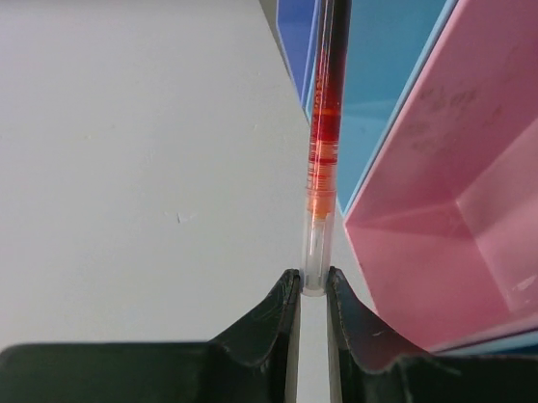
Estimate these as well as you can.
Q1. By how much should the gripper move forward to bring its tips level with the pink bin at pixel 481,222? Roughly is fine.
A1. 5 cm

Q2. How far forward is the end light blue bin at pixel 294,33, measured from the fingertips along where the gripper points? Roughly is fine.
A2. 17 cm

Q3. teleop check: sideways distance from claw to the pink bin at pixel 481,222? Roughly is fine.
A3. right by 9 cm

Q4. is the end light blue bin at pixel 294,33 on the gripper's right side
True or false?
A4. false

